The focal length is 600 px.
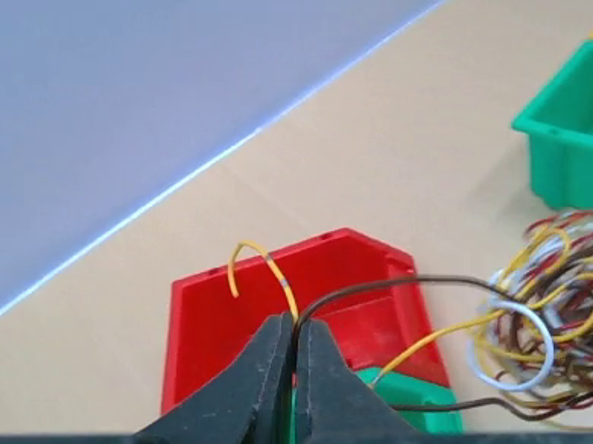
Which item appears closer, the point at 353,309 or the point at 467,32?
the point at 353,309

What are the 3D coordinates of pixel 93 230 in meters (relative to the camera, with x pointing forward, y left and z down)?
(0.648, 0.217, 0.010)

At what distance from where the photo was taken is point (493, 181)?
52.3 centimetres

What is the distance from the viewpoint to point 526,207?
0.49 m

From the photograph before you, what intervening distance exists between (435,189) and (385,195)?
0.05 metres

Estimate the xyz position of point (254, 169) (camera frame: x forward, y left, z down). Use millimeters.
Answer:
(651, 45, -56)

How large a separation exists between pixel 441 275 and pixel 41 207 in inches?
15.59

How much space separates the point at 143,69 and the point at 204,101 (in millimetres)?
78

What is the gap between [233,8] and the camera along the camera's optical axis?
2.047 ft

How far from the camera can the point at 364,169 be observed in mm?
592

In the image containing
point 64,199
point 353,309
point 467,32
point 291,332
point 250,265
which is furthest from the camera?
point 467,32

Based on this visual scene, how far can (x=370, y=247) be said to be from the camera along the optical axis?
0.43 metres

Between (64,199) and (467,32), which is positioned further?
(467,32)

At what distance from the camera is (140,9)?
57.0 centimetres

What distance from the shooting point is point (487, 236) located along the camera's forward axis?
1.583ft

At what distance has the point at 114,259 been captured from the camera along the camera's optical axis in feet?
2.04

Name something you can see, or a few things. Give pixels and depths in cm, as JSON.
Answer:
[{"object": "red bin", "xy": [202, 347], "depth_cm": 43.9}]

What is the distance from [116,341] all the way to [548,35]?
54.5cm
